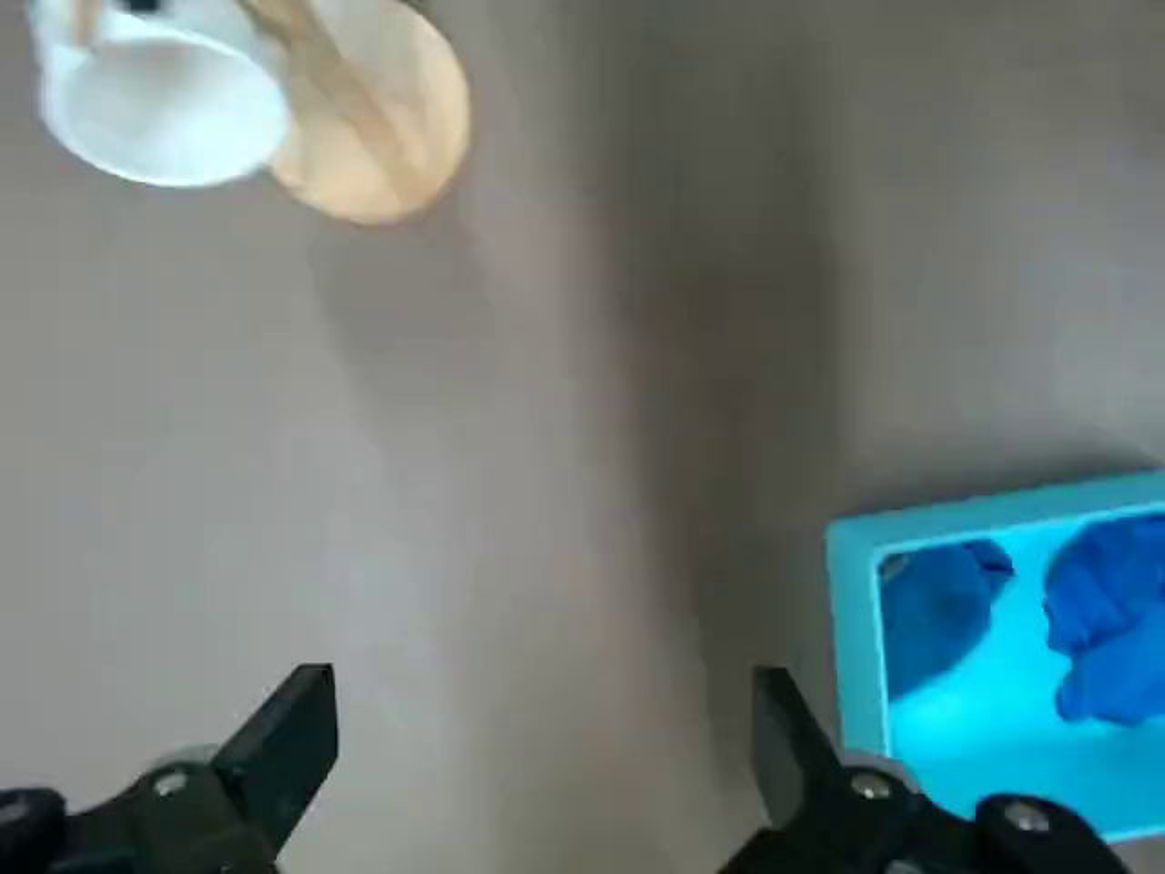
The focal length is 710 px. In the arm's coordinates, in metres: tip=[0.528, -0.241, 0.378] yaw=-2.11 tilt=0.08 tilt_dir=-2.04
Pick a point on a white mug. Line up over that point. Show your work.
White mug: pixel (172, 101)
Where the gripper would land: (545, 453)
Offset right in the picture ~ -0.168 m
Offset up in the picture ~ 0.190 m
Picture right, in the arm's axes = (cos(yaw), sin(yaw)) = (cos(-2.11), sin(-2.11)) = (-0.513, -0.858)
Picture up, in the arm's axes = (-sin(yaw), cos(yaw)) = (0.858, -0.513)
Move = offset right * picture right + offset up * picture up = -0.168 * (-0.513, -0.858) + 0.190 * (0.858, -0.513) = (0.249, 0.047) m
New position = tip + move = (0.528, -0.241) + (0.249, 0.047) = (0.777, -0.194) m
Distance to move = sqrt(0.249**2 + 0.047**2) = 0.253 m
Lined up to begin with (within 0.02 m)? 0.253 >= 0.02, so no
